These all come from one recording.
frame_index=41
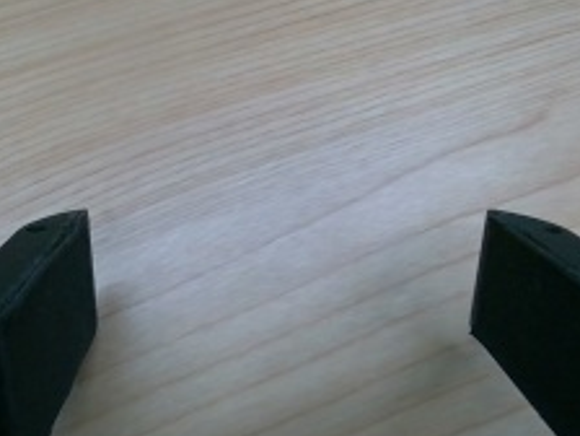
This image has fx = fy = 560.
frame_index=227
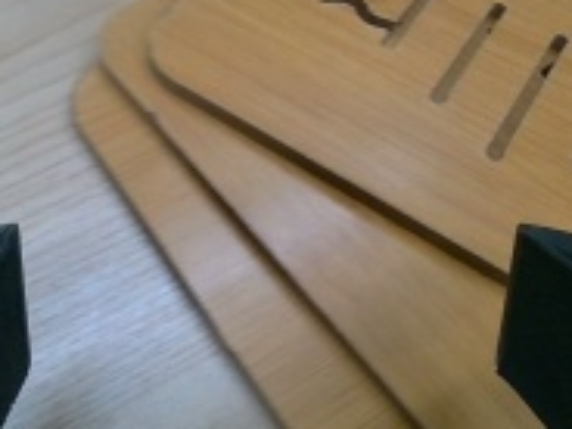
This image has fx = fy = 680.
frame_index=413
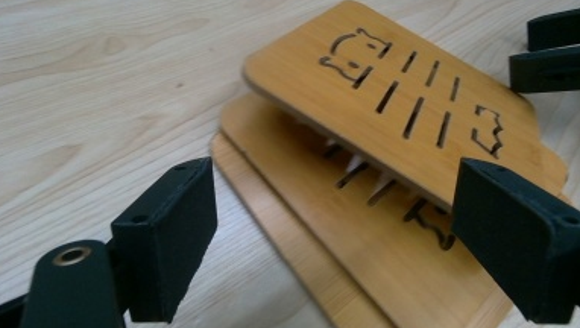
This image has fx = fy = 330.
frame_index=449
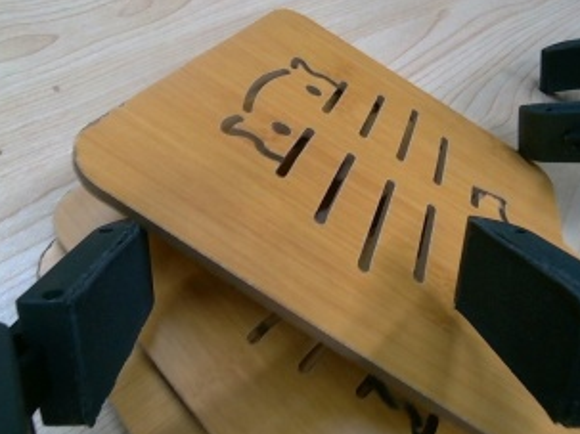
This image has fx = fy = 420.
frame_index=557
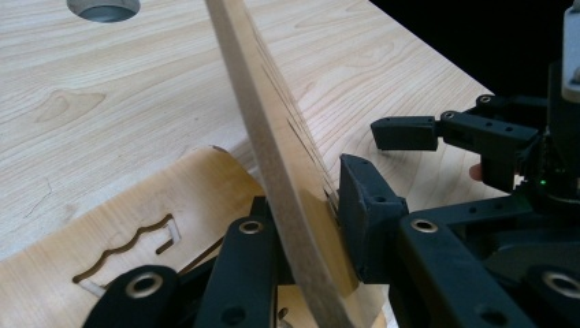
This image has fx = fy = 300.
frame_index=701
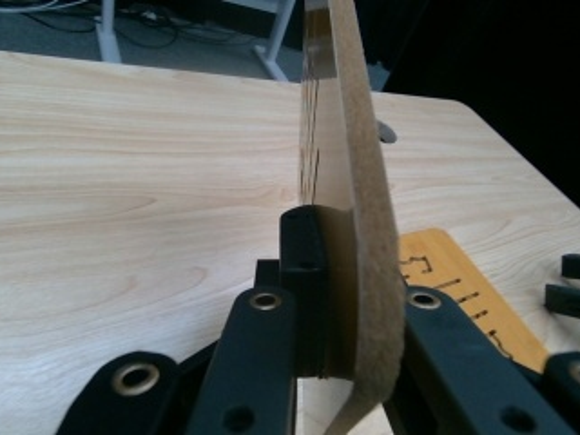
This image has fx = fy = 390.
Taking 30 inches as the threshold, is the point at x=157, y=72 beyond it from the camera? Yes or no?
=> No.
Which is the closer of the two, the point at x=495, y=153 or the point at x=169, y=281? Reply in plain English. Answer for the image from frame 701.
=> The point at x=169, y=281, it seems.
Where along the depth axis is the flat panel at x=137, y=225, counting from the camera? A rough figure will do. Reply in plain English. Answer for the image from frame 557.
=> Approximately 5 inches.
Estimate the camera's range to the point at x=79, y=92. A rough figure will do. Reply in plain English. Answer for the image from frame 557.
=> Looks like 7 inches.
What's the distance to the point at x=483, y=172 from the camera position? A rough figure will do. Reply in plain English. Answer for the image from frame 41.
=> 5 inches, roughly.
